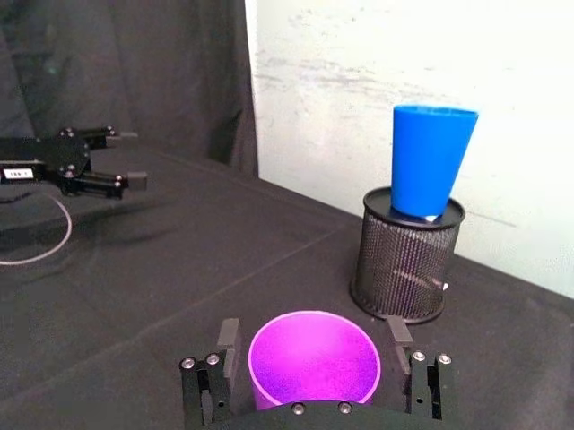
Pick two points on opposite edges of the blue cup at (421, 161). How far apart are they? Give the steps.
Actual span ≈ 4.9 cm
Opposite edges: (393, 160), (460, 163)
Apparent span = √((460 - 393)² + (163 - 160)²) = 67 px
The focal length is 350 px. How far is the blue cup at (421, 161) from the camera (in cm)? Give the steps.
Distance from the camera = focal length × actual span / apparent span = 350 × 4.9 / 67 = 25.6 cm
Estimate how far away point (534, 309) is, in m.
0.331
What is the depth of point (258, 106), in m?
1.033
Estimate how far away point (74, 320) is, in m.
0.300
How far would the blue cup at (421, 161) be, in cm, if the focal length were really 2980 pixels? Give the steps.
Distance from the camera = focal length × actual span / apparent span = 2980 × 4.9 / 67 = 217.9 cm
